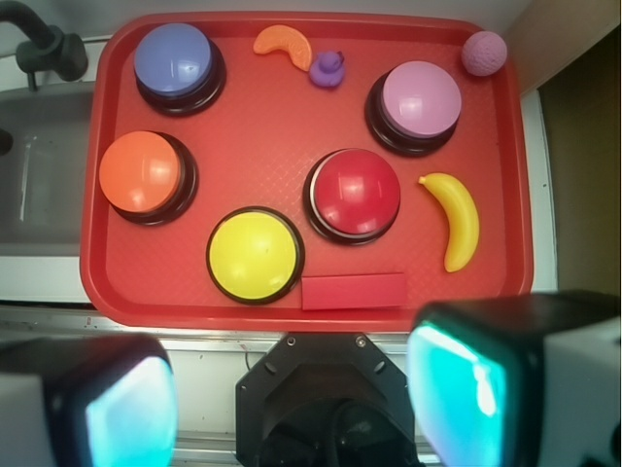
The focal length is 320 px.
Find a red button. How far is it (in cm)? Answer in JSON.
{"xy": [355, 193], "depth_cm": 26.5}
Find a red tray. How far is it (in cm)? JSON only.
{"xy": [293, 146], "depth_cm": 30.0}
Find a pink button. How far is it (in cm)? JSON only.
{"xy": [420, 97], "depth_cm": 27.0}
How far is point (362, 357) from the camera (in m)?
0.28
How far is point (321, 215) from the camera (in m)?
0.27
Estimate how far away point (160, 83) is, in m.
0.28
